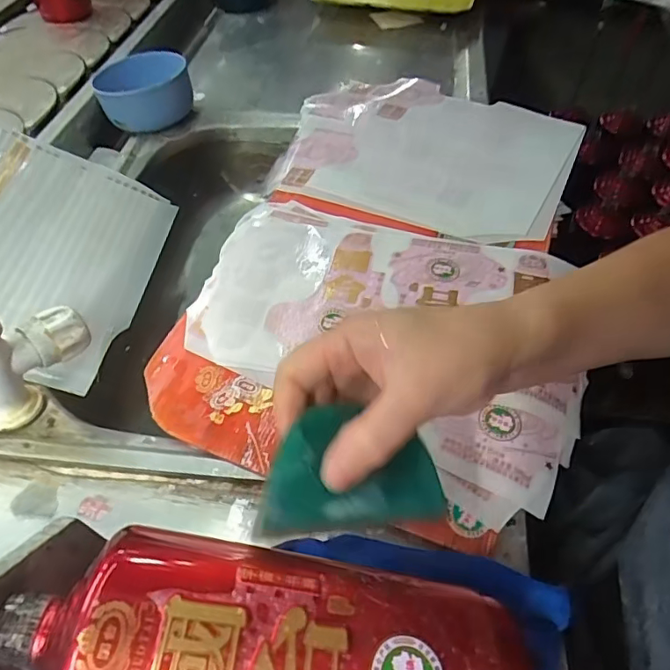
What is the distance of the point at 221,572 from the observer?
204 mm

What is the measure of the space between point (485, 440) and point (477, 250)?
0.184 meters

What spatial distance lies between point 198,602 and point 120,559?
0.141 ft

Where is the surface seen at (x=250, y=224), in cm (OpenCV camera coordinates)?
(-8.1, -10.5, 48.6)

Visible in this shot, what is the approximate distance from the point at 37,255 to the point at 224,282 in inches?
6.71

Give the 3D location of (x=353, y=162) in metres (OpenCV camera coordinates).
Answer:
(0.019, -0.177, 0.521)

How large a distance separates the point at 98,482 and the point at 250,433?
107mm

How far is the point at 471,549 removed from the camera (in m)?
0.300

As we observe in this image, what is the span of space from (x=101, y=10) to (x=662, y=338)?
0.726 meters

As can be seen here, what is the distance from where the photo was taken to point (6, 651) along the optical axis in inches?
7.33

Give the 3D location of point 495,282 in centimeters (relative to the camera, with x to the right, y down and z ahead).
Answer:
(13.3, -4.3, 42.2)

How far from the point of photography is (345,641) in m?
0.181

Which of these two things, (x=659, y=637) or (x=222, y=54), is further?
(x=222, y=54)

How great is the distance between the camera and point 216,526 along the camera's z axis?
0.326m

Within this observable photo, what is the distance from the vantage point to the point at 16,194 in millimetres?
461

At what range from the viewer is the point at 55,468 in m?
0.347

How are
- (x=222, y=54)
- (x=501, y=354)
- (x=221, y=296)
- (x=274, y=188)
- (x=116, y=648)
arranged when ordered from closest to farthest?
(x=116, y=648) → (x=501, y=354) → (x=221, y=296) → (x=274, y=188) → (x=222, y=54)

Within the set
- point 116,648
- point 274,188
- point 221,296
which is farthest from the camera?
point 274,188

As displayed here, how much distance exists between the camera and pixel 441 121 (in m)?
0.548

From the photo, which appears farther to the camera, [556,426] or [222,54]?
[222,54]

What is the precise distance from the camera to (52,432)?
0.362m

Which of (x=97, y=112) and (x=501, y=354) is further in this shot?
(x=97, y=112)

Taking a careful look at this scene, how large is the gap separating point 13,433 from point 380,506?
27.3 centimetres
